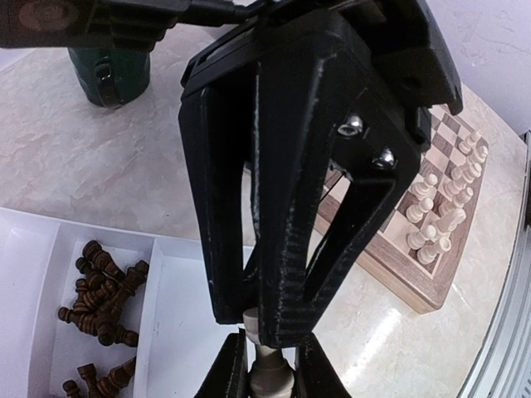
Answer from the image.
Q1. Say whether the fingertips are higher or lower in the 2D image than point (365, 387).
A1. Higher.

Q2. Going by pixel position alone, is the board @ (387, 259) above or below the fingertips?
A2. Above.

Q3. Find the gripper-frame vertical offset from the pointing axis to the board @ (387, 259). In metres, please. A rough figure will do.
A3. down: 0.06

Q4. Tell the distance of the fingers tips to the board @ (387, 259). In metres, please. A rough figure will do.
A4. 0.16

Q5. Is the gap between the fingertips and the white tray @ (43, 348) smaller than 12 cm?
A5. No.

